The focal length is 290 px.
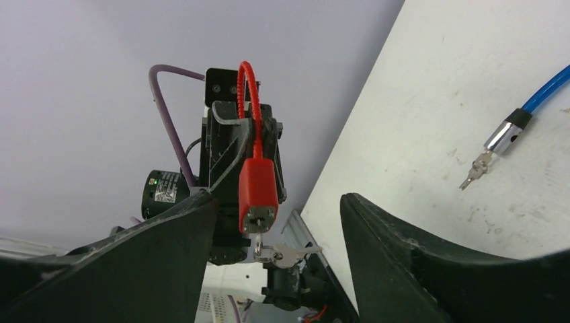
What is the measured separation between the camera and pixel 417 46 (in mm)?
606

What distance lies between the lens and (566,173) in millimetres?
317

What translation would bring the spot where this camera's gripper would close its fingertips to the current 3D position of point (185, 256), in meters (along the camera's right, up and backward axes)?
(-0.032, -0.016, 0.046)

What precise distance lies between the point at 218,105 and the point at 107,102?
509 mm

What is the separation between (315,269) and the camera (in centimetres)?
66.7

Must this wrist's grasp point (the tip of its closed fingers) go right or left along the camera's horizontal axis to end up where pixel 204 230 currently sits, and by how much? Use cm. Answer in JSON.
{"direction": "left", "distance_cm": 3.1}

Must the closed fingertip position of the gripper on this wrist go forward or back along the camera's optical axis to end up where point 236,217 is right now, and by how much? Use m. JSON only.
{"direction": "forward", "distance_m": 0.160}

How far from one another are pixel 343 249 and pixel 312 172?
0.911 ft

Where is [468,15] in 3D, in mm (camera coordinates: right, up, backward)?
(329, 259, -512)

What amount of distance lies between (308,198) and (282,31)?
438mm

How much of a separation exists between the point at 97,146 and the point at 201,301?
71.7cm

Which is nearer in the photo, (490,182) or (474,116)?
(490,182)

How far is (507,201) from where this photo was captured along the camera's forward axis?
36.1cm

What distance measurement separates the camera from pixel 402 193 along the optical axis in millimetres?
519

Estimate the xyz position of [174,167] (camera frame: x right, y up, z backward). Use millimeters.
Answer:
(-273, -16, -733)

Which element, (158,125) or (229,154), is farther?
(158,125)

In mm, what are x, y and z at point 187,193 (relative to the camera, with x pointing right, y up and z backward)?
(-107, -36, -327)

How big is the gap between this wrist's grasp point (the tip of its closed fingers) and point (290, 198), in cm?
71.6

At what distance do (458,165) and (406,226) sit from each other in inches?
16.14

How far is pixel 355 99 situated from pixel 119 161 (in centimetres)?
62.0

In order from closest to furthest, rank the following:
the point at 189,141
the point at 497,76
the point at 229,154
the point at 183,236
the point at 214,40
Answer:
1. the point at 183,236
2. the point at 229,154
3. the point at 497,76
4. the point at 214,40
5. the point at 189,141

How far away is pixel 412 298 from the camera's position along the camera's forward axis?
0.222ft

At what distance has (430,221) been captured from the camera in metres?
0.451

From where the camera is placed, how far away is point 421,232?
9.0 centimetres

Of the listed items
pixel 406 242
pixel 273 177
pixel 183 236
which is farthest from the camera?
pixel 273 177

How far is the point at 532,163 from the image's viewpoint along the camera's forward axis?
13.75 inches

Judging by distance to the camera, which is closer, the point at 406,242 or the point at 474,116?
the point at 406,242
